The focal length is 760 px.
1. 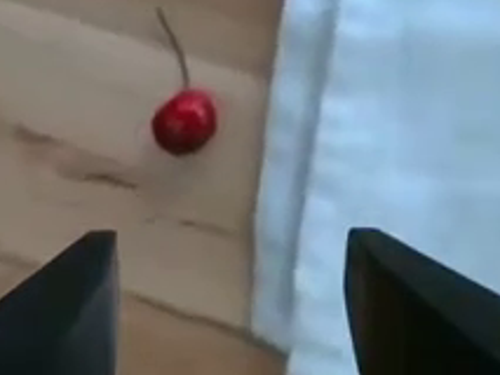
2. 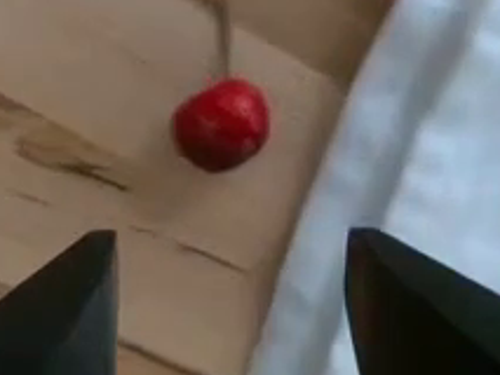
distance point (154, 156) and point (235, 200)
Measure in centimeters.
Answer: 2.5 cm.
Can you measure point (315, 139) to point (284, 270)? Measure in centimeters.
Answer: 3.6 cm.
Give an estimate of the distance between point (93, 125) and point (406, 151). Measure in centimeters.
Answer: 7.9 cm.
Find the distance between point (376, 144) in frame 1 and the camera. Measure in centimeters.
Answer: 25.7 cm.
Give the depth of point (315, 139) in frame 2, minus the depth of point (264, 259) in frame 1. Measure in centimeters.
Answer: -7.9 cm.
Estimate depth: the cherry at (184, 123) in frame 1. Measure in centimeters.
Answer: 25.9 cm.
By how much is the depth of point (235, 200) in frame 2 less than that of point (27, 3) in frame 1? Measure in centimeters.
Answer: 7.0 cm.
